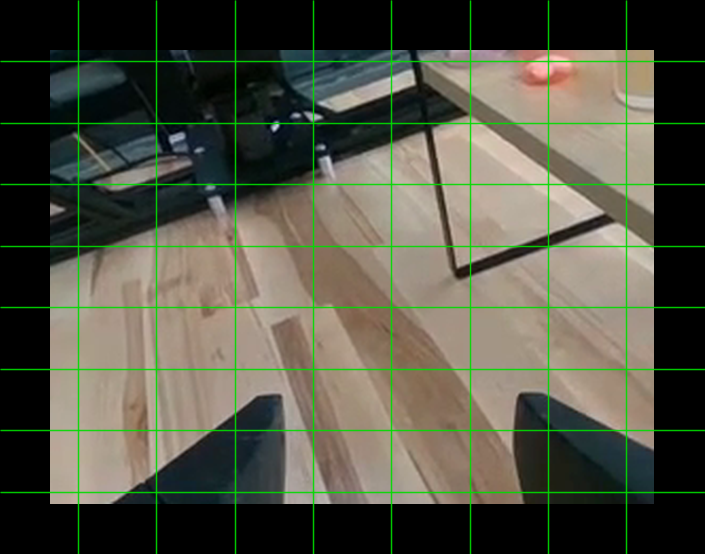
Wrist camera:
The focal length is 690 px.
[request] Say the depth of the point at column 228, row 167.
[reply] 663 mm
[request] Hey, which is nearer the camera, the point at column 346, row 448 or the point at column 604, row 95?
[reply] The point at column 604, row 95
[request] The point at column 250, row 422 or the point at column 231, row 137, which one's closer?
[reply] The point at column 250, row 422
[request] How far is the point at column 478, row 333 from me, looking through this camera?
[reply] 409 mm
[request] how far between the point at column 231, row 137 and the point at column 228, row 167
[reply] 29 mm
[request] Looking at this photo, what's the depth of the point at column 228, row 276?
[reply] 540 mm
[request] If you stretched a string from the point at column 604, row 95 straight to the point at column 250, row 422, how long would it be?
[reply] 237 mm
